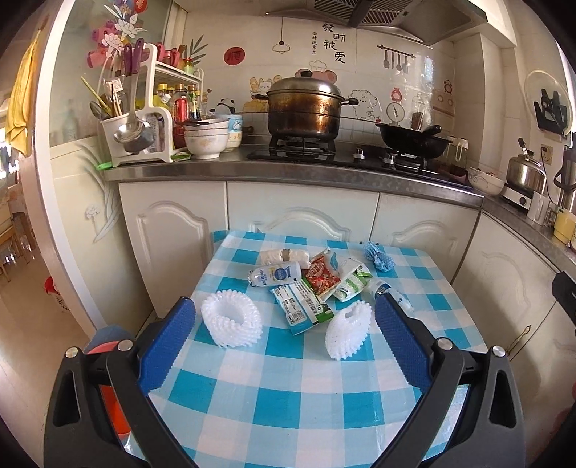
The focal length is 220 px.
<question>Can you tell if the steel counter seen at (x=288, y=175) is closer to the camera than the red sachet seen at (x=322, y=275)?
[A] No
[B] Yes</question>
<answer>A</answer>
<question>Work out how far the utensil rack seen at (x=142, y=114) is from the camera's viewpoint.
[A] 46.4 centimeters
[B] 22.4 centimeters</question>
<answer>A</answer>
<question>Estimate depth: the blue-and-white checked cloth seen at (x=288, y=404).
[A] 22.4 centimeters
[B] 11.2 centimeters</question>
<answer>A</answer>
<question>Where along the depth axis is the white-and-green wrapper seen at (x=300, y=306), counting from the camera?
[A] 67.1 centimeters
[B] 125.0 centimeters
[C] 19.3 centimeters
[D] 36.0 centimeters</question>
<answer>D</answer>
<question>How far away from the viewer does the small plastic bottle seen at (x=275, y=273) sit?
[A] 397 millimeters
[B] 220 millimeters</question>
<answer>A</answer>
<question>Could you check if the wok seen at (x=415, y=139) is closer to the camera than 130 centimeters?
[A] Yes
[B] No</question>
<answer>A</answer>
